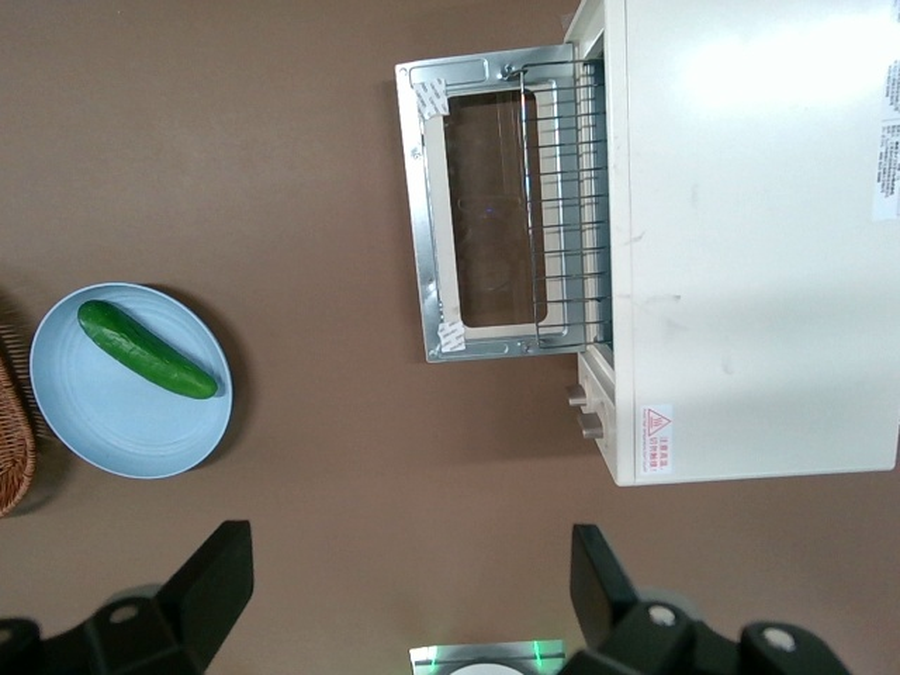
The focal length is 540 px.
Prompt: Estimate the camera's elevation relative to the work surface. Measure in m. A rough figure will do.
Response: 0.58 meters

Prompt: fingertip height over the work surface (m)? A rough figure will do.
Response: 0.44 meters

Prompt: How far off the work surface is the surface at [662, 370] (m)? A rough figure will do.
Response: 0.21 meters

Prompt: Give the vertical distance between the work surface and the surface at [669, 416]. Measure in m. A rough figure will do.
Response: 0.21 meters

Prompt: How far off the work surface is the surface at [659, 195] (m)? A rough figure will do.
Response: 0.21 meters

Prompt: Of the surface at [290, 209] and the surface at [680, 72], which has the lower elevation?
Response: the surface at [290, 209]

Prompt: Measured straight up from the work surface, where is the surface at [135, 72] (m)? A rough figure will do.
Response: 0.00 meters

